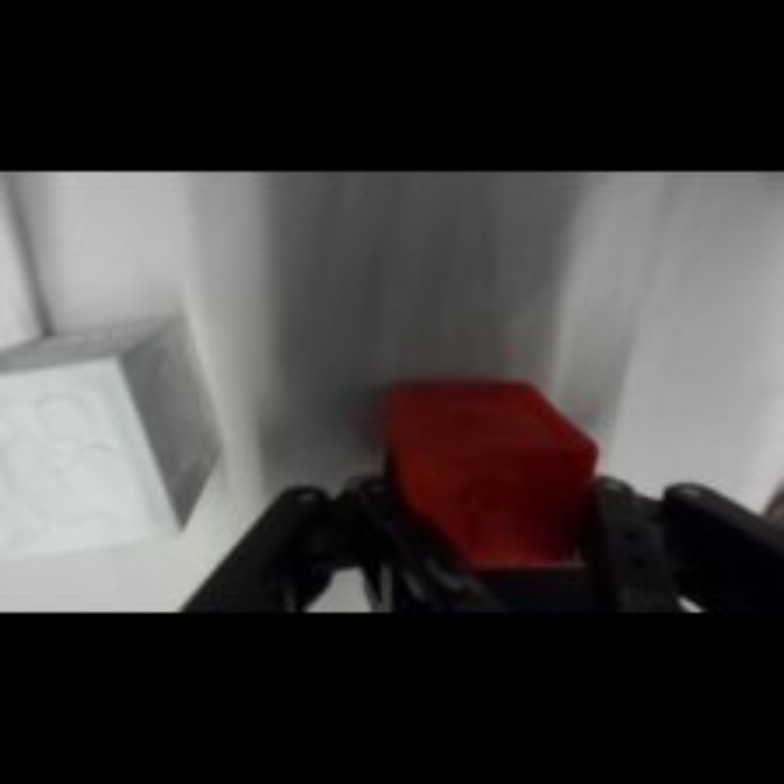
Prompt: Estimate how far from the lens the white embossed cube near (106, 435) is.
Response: 11.7 centimetres

